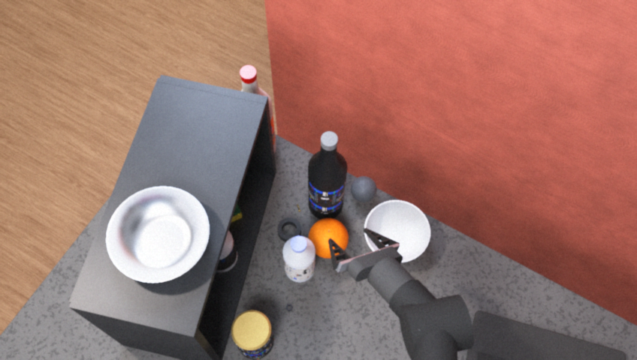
The Euclidean distance from the surface at [605, 94] to the ball near [363, 189] measures 1.7 ft.
From where the picture was taken, the bottle near [299, 259] is about 4.1 ft away.
The distance from the camera to the ball near [363, 189] is 4.5 ft.
The camera sees the surface at [605, 94] at a depth of 4.3 ft.
The surface at [266, 183] is at a depth of 4.7 ft.
The scene depth at the surface at [260, 316] is 4.0 ft.
Relative to the camera, the surface at [243, 213] sits at a depth of 4.6 ft.
